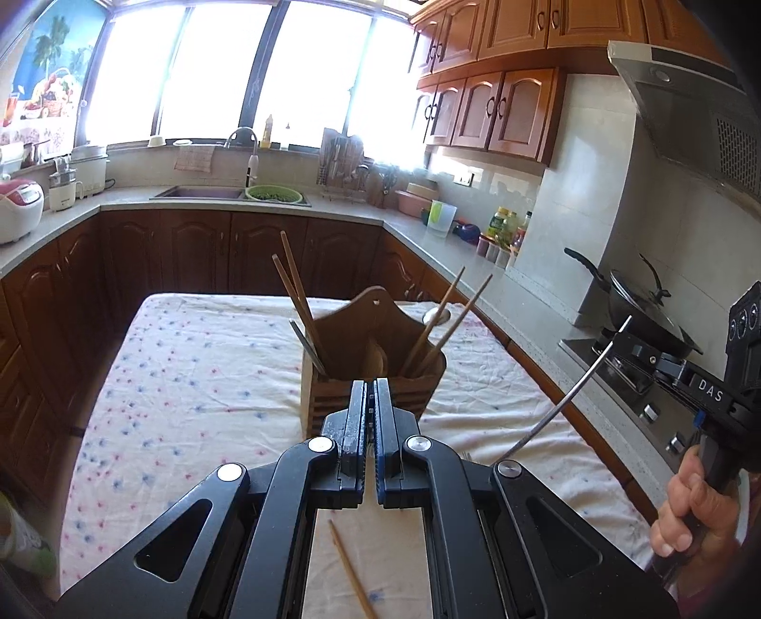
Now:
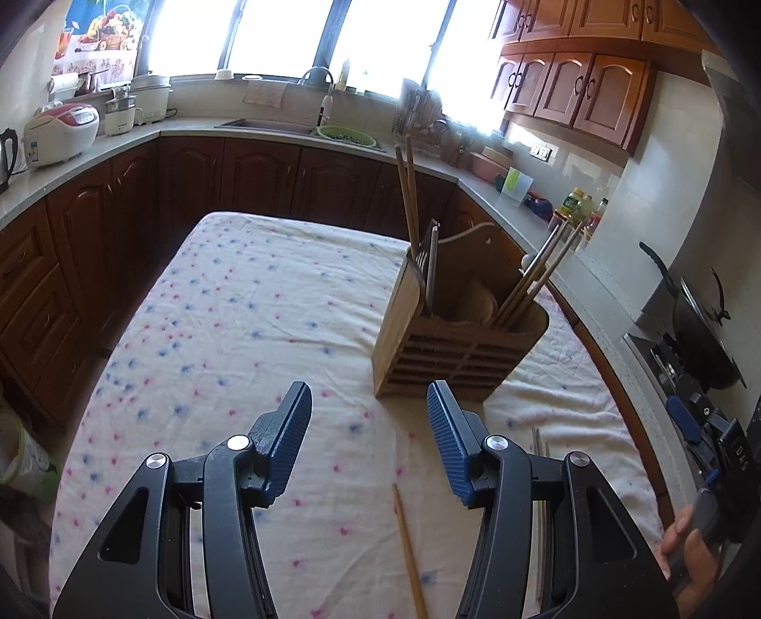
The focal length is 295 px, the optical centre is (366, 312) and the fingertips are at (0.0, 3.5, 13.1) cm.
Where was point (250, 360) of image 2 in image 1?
[197, 431]
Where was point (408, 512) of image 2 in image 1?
[345, 542]
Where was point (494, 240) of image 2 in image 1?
[383, 301]
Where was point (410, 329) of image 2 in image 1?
[313, 393]
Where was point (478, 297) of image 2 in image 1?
[374, 354]
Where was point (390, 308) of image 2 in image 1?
[302, 374]
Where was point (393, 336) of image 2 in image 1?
[305, 399]
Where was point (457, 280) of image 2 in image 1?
[352, 343]
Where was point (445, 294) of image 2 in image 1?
[343, 357]
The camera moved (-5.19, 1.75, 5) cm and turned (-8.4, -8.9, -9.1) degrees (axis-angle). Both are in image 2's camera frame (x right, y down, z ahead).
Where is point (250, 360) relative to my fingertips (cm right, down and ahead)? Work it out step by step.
Match in image 1: (197, 431)
Lens distortion: too large to triangulate
Estimated depth ≈ 28.9 cm
Right of the camera ≈ -12.1 cm
Down from the camera ≈ 5.0 cm
Offset = (right, down, depth) − fingertips = (-12.1, 5.0, 28.9) − (0.0, 3.5, 13.1) = (-12.1, 1.5, 15.8) cm
Between the fingers? no
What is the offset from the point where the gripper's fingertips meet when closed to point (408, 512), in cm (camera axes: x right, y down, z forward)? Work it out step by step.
Match in image 1: (345, 542)
Lens distortion: too large to triangulate
Estimated depth ≈ 21.1 cm
Right of the camera ≈ 3.6 cm
Down from the camera ≈ 17.3 cm
Offset = (right, down, depth) − fingertips = (3.6, 17.3, 21.1) − (0.0, 3.5, 13.1) = (3.6, 13.8, 8.0) cm
Between the fingers? no
